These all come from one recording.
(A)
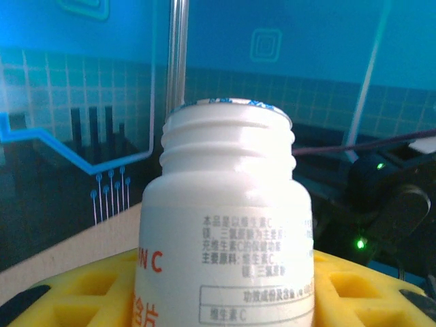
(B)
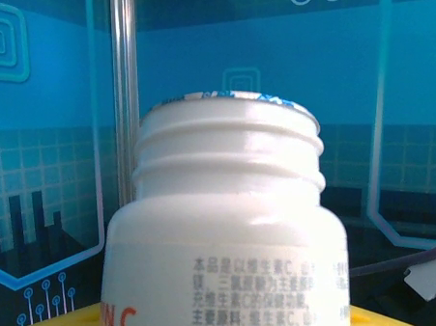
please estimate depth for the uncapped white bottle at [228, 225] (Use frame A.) 55 millimeters.
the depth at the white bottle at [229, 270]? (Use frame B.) 55 millimeters.
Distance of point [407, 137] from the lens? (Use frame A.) 275 millimeters.
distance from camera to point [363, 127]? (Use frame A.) 601 millimeters.
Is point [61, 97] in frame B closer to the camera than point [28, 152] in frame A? Nope.
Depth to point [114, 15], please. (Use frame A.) 585 millimeters.
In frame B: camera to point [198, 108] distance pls 65 millimeters.
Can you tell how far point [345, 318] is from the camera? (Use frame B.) 65 millimeters.
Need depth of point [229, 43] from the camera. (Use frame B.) 720 millimeters.
